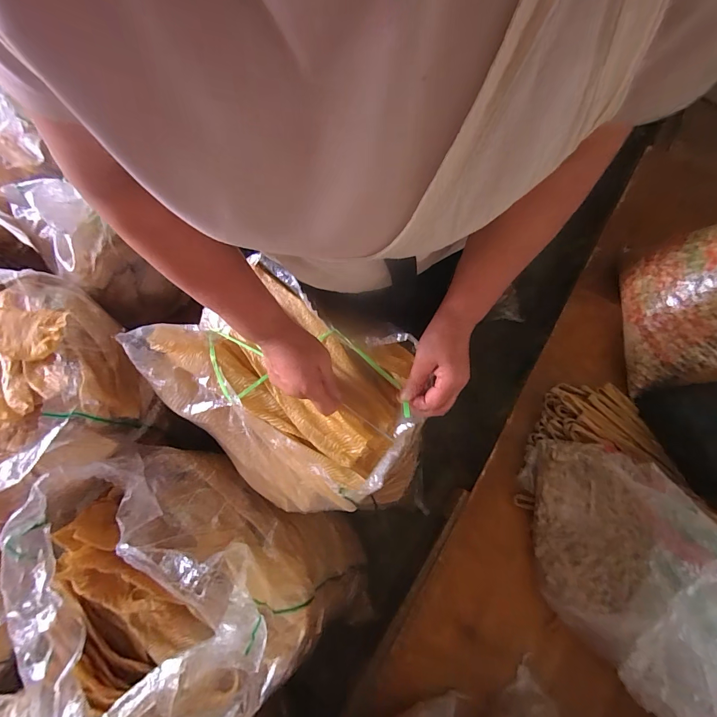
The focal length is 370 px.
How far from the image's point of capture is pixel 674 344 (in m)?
0.941

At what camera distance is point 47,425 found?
19.20 inches

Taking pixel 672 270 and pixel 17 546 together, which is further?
pixel 672 270

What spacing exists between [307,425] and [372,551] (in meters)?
0.738

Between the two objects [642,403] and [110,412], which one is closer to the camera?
[110,412]

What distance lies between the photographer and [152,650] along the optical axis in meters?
0.539

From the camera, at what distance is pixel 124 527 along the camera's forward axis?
0.534 metres

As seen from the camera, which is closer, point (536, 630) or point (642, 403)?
point (536, 630)

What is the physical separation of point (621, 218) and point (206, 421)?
1430 millimetres

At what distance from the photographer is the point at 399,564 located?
1050 mm

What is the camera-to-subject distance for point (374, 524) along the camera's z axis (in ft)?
3.595

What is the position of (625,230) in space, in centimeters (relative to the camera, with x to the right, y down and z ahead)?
(88.5, -42.5, 121.3)

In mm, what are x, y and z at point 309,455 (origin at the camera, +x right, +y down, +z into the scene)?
(-64, 127, 477)

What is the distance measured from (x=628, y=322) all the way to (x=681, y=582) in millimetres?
638

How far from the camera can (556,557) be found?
861mm

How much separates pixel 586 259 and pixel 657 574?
93.4 centimetres

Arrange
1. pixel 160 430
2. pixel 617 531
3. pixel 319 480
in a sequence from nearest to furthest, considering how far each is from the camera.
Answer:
pixel 319 480 < pixel 160 430 < pixel 617 531

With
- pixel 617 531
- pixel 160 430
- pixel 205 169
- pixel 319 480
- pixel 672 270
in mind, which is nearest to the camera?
pixel 205 169

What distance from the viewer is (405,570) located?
1.043m

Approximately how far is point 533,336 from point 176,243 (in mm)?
1201

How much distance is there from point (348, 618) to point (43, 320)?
38.18 inches

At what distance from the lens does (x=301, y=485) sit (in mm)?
512

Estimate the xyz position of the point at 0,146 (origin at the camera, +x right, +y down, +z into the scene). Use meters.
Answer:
(-0.845, -0.499, 0.864)
